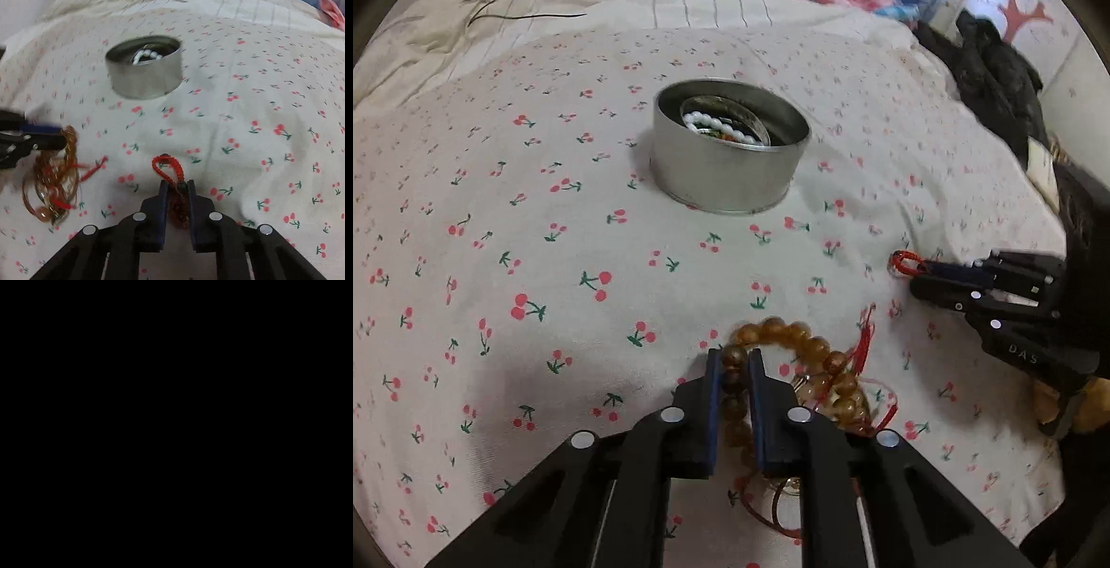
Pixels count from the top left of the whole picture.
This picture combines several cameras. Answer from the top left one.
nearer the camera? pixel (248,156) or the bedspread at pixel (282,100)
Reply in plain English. Pixel (248,156) is closer to the camera.
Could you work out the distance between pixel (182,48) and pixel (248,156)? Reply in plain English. Straight line: 0.221 meters.
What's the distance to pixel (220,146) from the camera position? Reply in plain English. Depth: 0.128 meters.
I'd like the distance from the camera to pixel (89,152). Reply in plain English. 0.146 meters.
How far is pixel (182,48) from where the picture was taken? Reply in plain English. Pixel (182,48) sits about 0.249 meters away.
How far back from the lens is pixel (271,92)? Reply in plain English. Maybe 0.161 meters.
